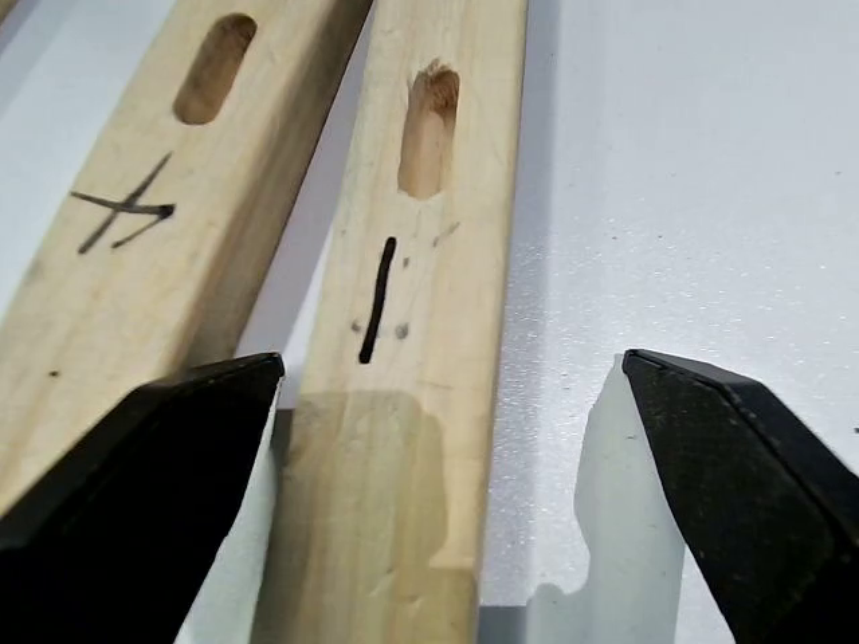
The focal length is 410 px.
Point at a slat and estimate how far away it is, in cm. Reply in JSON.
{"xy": [377, 540], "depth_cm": 7.4}
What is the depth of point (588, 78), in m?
0.128
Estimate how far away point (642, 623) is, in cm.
9.1
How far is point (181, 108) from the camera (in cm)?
11.0
